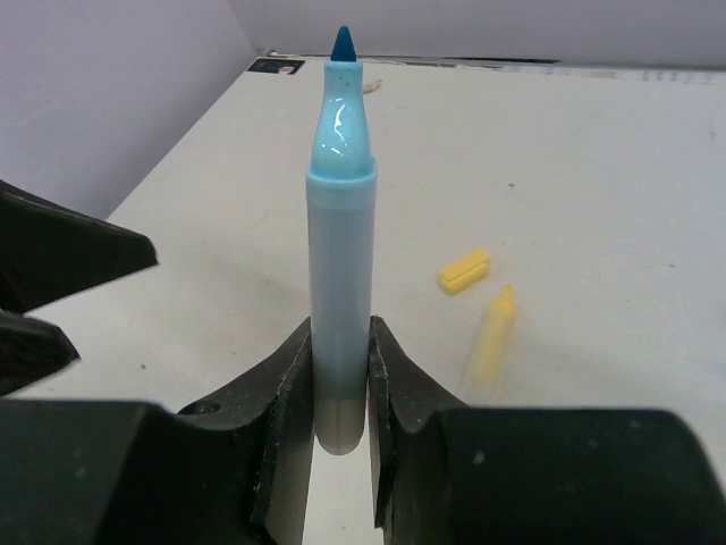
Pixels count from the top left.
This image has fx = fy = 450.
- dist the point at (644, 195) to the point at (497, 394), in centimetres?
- 22 cm
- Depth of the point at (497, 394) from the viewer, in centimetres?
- 33 cm
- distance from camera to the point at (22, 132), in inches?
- 22 in
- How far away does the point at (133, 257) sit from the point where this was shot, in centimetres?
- 20 cm
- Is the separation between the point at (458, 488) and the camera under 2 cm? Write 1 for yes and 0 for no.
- 0
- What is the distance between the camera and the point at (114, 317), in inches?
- 20 in
